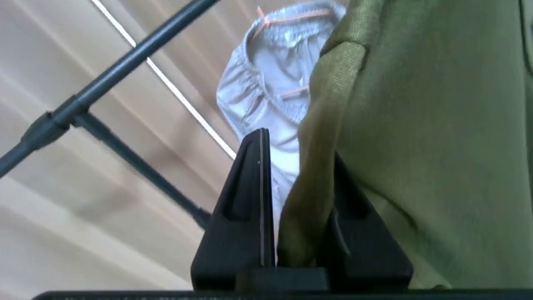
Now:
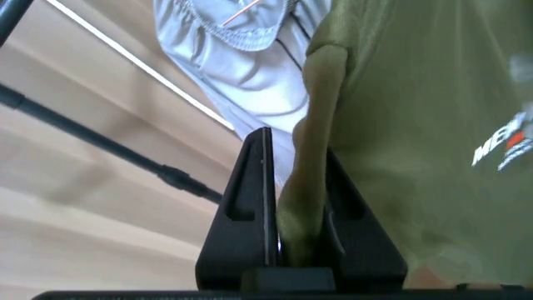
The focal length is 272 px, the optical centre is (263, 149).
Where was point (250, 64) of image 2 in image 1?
[292, 131]
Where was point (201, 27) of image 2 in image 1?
[262, 96]
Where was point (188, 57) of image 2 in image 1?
[240, 116]
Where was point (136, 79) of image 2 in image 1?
[184, 121]
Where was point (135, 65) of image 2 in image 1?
[185, 108]
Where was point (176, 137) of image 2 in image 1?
[203, 177]
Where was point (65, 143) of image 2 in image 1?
[106, 165]
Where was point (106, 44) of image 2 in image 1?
[167, 86]
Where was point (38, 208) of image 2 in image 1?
[62, 220]
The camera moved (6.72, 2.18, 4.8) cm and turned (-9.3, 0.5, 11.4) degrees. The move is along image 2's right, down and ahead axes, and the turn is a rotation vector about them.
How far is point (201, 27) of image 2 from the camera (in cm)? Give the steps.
Match in image 1: (262, 96)
Lens distortion: small
Corrected for the turn = (262, 96) rotated by (9.3, -0.5, -11.4) degrees = (244, 50)
Shift in x = 244 - 201 = 43 px
Pixels from centre = 244 - 263 = -19 px
Depth = (focal length · move right - pixels from centre · move ahead) / shift = (272 · 6.72 - (-19) · 4.8) / 43 = (1827.84 - (-91.2)) / 43 = 1919.04 / 43 = 44.6 cm
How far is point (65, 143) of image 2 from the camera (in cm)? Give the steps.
Match in image 1: (106, 165)
Lens distortion: small
Corrected for the turn = (106, 165) rotated by (9.3, -0.5, -11.4) degrees = (106, 152)
Shift in x = 106 - 65 = 41 px
Pixels from centre = 106 - 263 = -157 px
Depth = (focal length · move right - pixels from centre · move ahead) / shift = (272 · 6.72 - (-157) · 4.8) / 41 = (1827.84 - (-753.6)) / 41 = 2581.44 / 41 = 63.0 cm
